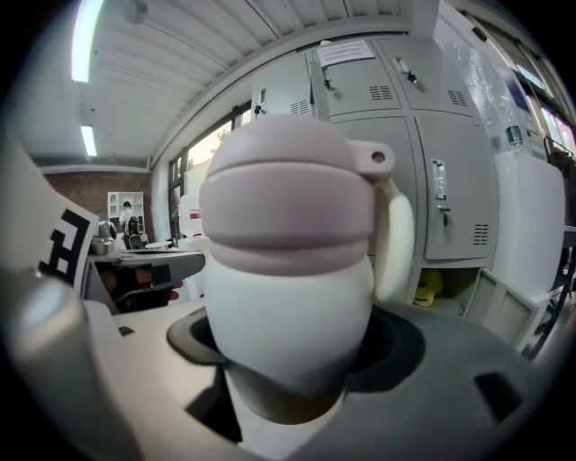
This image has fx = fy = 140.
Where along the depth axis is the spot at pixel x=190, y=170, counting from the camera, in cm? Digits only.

217.8

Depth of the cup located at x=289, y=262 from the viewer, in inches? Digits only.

1.8

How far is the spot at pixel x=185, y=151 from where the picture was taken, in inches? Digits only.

86.3

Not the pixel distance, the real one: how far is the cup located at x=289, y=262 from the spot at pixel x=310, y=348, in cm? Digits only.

4.0

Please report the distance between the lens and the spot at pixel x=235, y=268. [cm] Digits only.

5.2

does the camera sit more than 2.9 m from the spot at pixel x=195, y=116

nope

